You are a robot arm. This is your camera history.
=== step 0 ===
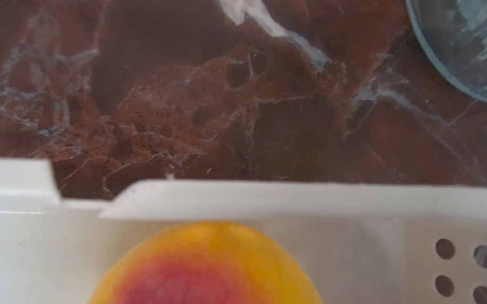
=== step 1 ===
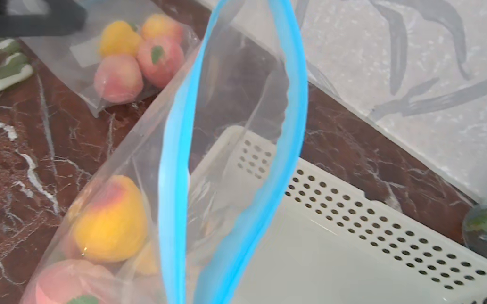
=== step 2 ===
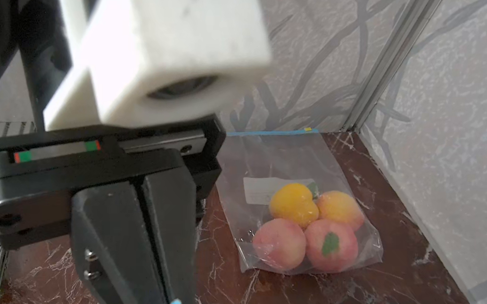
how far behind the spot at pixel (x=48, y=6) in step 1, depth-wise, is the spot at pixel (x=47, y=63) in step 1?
37.7 centimeters

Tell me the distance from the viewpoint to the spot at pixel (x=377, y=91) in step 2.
76.4 centimeters

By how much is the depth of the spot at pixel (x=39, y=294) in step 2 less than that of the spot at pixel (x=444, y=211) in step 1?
12.4 centimeters

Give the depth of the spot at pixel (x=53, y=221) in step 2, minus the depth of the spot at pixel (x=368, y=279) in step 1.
-31.2 centimeters

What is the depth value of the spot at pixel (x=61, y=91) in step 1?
50.1 centimeters

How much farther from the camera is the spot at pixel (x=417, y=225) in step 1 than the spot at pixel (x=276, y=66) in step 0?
22.8 centimeters

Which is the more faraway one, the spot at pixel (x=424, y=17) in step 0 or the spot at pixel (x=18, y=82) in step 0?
The spot at pixel (x=424, y=17) in step 0

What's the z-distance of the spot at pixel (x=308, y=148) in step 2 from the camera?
70.3 centimeters

